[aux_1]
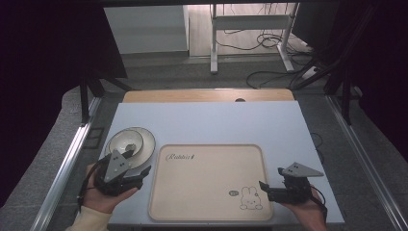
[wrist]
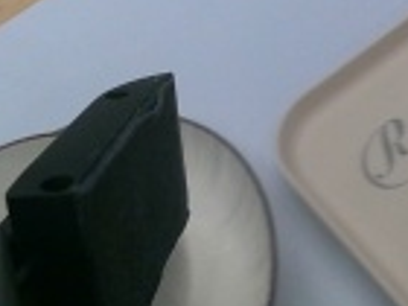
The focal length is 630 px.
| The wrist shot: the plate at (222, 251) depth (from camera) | 10.9 inches |
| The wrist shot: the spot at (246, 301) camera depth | 9.9 inches |
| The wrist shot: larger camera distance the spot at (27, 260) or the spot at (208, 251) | the spot at (208, 251) |
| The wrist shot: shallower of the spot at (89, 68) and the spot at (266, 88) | the spot at (266, 88) |
